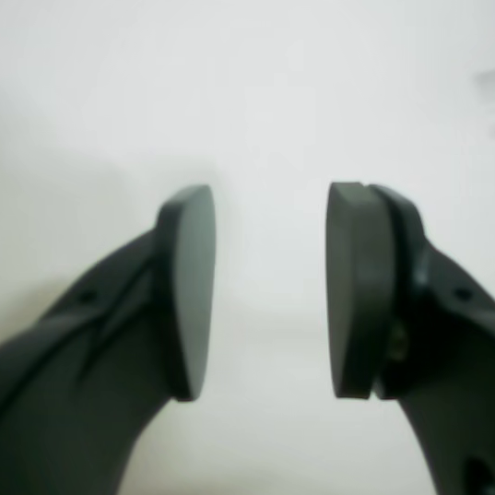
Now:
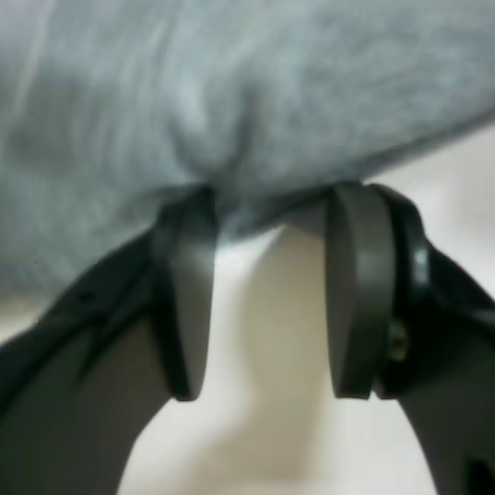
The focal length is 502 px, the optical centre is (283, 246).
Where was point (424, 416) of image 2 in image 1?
on the gripper
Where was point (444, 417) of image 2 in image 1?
on the gripper
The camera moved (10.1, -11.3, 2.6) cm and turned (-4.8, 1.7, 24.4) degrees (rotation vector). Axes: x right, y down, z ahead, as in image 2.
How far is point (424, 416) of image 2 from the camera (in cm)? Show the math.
Same point in image 1: it moves with the camera, so can't triangulate
Depth by eye ≈ 8.9 cm
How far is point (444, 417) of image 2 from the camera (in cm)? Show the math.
Same point in image 1: it moves with the camera, so can't triangulate
Depth by eye ≈ 8.3 cm
